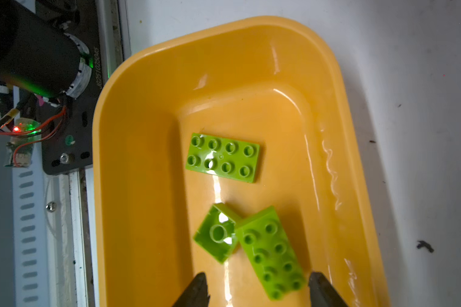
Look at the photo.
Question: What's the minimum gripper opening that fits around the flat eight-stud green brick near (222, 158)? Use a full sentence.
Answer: The width of the flat eight-stud green brick near (222, 158) is 3.2 cm.

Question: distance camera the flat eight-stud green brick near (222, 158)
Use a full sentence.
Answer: From the lens, the flat eight-stud green brick near (222, 158) is about 17.7 cm away.

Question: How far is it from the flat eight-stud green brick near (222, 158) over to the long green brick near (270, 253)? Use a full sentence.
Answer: As the crow flies, the flat eight-stud green brick near (222, 158) to the long green brick near (270, 253) is 8.2 cm.

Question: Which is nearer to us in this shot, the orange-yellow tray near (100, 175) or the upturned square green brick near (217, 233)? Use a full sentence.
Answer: Looking at the orange-yellow tray near (100, 175) and the upturned square green brick near (217, 233), what sits nearer the lens is the orange-yellow tray.

